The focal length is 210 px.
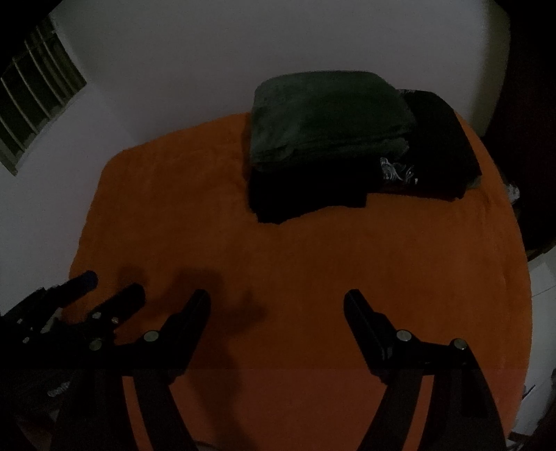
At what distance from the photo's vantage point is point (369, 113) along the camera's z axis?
1.170ft

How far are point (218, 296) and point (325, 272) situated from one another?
208mm

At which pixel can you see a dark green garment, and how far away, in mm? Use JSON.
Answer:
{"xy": [323, 115], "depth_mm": 373}

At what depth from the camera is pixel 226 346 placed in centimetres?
34.3

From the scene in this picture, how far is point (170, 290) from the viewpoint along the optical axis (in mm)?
418

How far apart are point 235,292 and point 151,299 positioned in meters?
0.218

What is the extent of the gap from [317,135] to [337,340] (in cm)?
36.9

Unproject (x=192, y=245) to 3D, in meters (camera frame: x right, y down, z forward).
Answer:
(-0.195, 0.030, 0.455)

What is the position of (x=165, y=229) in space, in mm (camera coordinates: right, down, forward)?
(-291, -7, 494)

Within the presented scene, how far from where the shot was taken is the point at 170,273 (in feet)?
1.430

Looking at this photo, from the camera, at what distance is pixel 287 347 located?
323mm

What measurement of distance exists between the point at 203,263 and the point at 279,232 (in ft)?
0.571

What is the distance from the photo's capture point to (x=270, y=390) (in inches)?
11.47

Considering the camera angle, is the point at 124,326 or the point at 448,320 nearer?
the point at 448,320

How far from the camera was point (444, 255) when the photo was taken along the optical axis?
1.059ft

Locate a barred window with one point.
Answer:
(31, 90)

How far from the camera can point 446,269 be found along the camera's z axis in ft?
1.019
